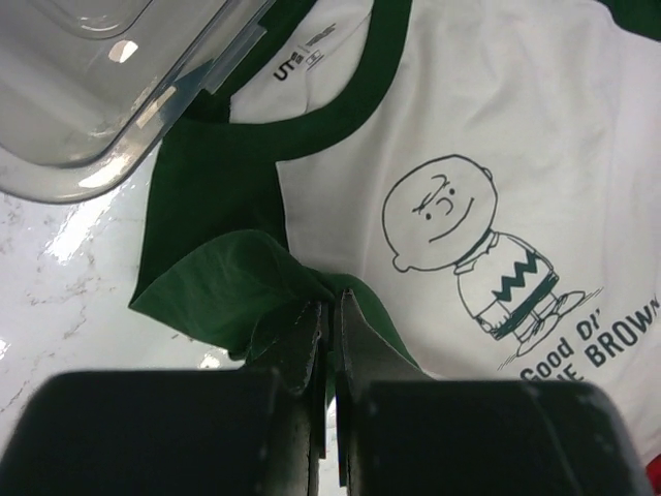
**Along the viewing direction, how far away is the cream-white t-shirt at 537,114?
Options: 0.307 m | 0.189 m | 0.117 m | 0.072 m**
0.307 m

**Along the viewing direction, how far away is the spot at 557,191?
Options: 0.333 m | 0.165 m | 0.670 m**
0.333 m

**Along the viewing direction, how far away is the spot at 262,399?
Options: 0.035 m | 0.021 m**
0.035 m

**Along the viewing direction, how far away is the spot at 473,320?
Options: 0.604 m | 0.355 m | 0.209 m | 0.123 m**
0.355 m

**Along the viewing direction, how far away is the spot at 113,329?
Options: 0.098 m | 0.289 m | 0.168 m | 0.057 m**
0.289 m

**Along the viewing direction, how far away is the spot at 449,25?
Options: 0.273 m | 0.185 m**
0.273 m

